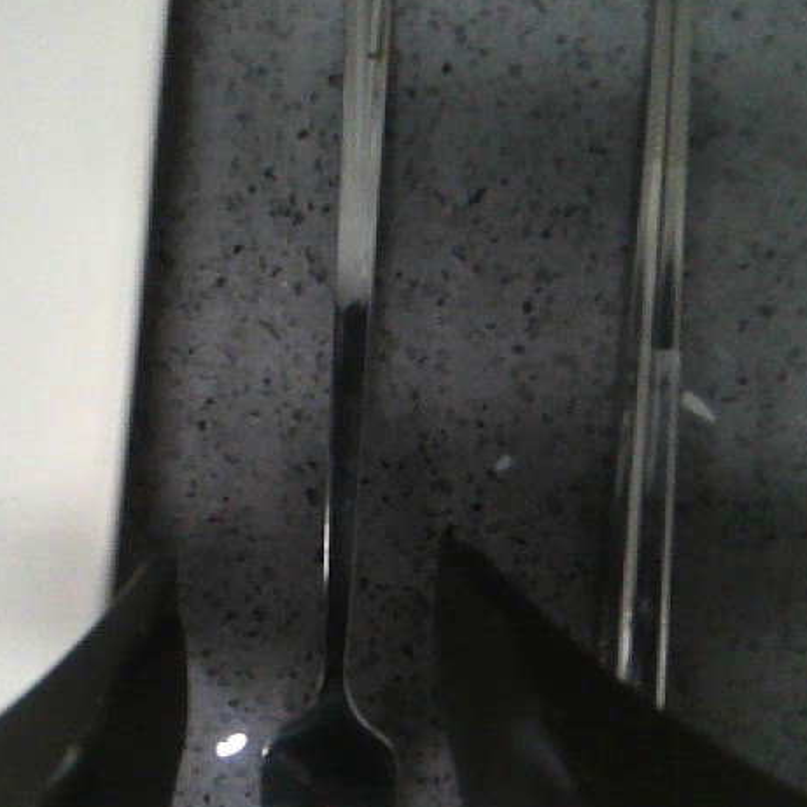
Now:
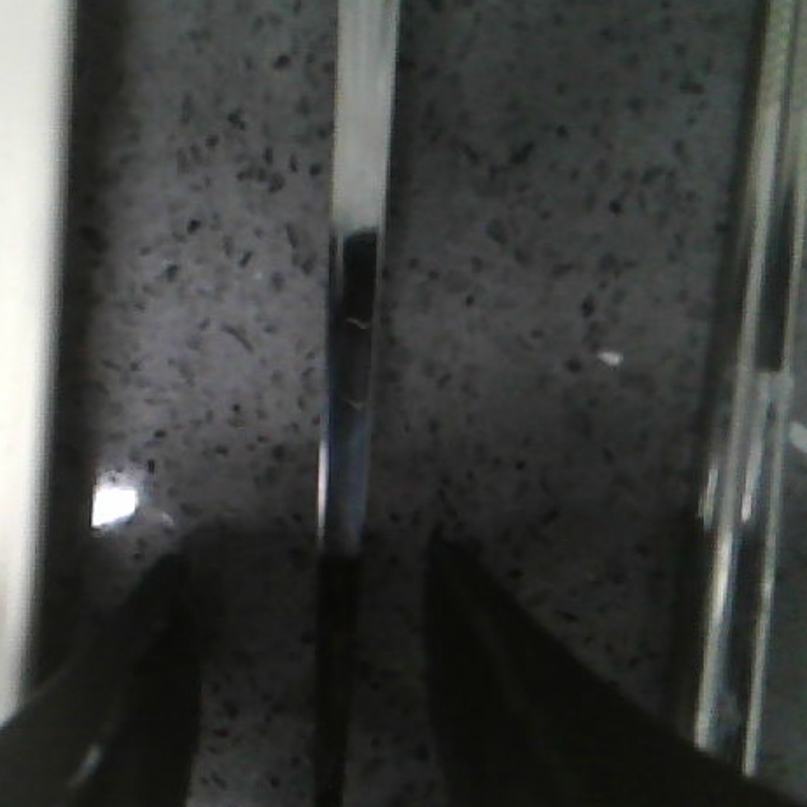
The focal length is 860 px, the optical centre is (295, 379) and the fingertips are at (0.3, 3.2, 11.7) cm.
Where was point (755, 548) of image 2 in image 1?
[658, 485]
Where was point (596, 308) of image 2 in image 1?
[533, 307]
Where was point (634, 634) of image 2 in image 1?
[571, 555]
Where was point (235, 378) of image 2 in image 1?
[266, 360]
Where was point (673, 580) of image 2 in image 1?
[599, 511]
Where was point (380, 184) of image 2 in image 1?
[370, 241]
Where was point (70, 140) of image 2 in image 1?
[151, 190]
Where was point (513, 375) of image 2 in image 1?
[473, 356]
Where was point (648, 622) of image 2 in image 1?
[581, 545]
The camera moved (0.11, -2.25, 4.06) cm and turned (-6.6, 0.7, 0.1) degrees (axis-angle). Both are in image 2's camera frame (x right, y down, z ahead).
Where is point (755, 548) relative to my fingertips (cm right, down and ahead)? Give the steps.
Match in image 1: (658, 485)
Lens distortion: small
Without the rotation = (658, 485) rotated by (6.6, -0.7, -0.1) degrees = (643, 385)
Parallax in y = 385 - 548 = -163 px
Pixels from centre = 385 - 379 = 6 px
Depth = (focal length * move down - pixels from centre * move ahead) / parallax = (860 * (-2.25) - 6 * 4.06) / (-163) = (-1935 - 24.36) / (-163) = -1959.36 / (-163) = 12.0 cm
Right of the camera = (x - centre x) * depth / focal length = (755 - 295) * 12.0 / 860 = 6.4 cm
Down from the camera = (y - centre y) * depth / focal length = (548 - 379) * 12.0 / 860 = 2.4 cm
From the fingertips = (right, down, depth) - fingertips = (6.4, 2.4, 12.0) - (0.3, 3.2, 11.7) = (6.1, -0.8, 0.3) cm
Between the fingers? no
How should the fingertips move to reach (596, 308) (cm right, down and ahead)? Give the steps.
Match in image 1: (533, 307)
Lens distortion: small
Without the rotation = (533, 307) rotated by (6.6, -0.7, -0.1) degrees = (525, 206)
Parallax in y = 206 - 308 = -102 px
Pixels from centre = 206 - 379 = -173 px
Depth = (focal length * move down - pixels from centre * move ahead) / parallax = (860 * (-2.25) - (-173) * 4.06) / (-102) = (-1935 - (-702.38)) / (-102) = -1232.62 / (-102) = 12.1 cm
Right of the camera = (x - centre x) * depth / focal length = (596 - 295) * 12.1 / 860 = 4.2 cm
Down from the camera = (y - centre y) * depth / focal length = (308 - 379) * 12.1 / 860 = -1.0 cm
From the fingertips = (right, down, depth) - fingertips = (4.2, -1.0, 12.1) - (0.3, 3.2, 11.7) = (3.9, -4.2, 0.4) cm
Between the fingers? no
